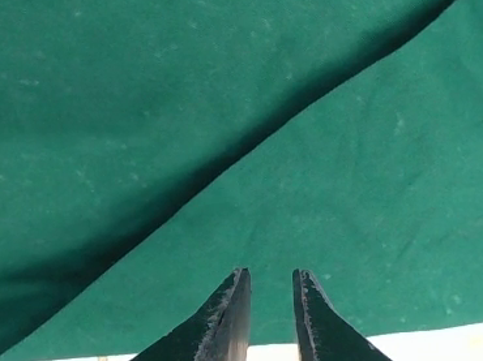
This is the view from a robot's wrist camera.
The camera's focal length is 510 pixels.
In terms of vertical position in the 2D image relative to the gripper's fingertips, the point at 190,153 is further up.
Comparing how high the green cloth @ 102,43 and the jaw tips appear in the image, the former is higher.
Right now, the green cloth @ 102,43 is 9.2 centimetres from the gripper tips.
